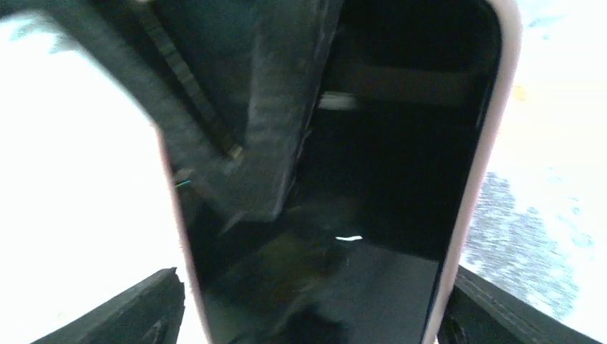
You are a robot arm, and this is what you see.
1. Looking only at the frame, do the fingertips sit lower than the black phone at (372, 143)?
Yes
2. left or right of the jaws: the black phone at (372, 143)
Right
